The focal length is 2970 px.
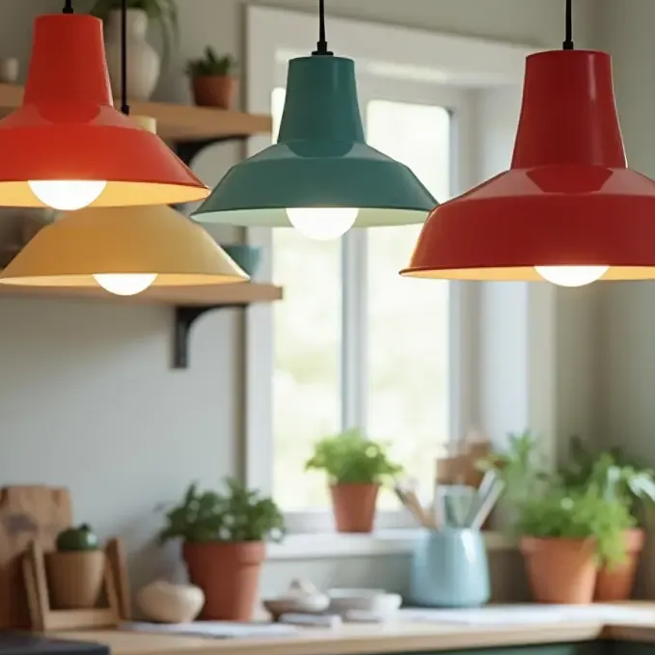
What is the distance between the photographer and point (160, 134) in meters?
7.36

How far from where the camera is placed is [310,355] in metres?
8.47

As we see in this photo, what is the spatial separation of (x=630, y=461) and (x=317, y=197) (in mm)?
4710

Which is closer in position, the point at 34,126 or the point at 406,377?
the point at 34,126

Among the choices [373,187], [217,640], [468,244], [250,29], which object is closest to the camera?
[468,244]

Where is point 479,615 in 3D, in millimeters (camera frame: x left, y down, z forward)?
(-395, 748, 7709)

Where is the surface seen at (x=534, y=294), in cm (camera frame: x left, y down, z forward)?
(-62, -10, 882)

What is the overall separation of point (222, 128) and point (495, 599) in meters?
1.92

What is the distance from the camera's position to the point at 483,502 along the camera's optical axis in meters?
8.21

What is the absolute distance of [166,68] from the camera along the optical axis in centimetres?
763

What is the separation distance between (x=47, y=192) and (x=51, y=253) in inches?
26.8

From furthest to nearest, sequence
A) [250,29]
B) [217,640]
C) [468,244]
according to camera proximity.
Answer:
[250,29] > [217,640] > [468,244]

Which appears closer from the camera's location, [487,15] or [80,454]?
[80,454]

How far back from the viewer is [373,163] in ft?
14.1

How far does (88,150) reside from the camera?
3787 millimetres

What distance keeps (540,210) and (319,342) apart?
5075mm

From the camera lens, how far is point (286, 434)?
330 inches

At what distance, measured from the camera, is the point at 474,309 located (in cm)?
907

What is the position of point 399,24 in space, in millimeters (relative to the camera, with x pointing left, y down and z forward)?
(-205, -856, 8405)

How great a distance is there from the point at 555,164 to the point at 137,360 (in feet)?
13.1

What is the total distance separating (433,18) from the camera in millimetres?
8531

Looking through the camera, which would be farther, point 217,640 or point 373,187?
point 217,640

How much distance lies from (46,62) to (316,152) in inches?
20.8
